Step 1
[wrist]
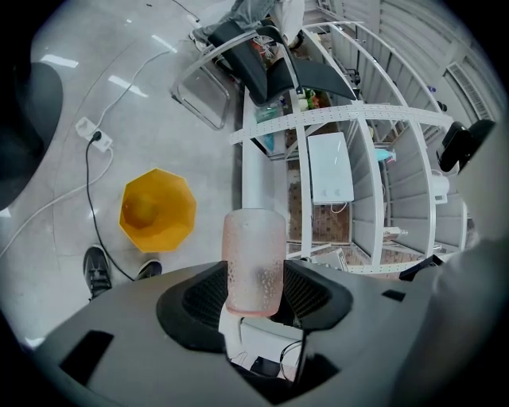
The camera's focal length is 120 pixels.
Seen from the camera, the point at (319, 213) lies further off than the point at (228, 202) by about 29.6 cm.
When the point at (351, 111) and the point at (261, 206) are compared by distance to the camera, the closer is the point at (351, 111).
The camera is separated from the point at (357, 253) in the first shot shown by 83.6 cm.
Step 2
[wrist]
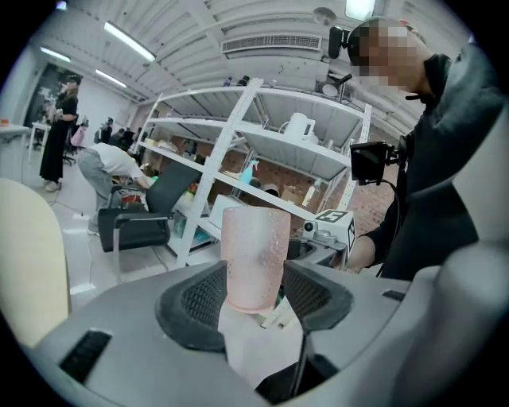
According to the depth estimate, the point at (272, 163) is 154.2 cm from the camera.
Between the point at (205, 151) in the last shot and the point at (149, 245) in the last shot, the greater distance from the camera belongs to the point at (205, 151) in the last shot.
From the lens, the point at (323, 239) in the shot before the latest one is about 124.6 cm away.
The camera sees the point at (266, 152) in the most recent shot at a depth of 136.3 cm.
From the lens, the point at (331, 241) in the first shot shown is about 118.8 cm away.
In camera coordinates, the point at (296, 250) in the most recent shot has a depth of 19.7 cm.
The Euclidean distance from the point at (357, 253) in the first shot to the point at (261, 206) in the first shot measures 99.2 cm.
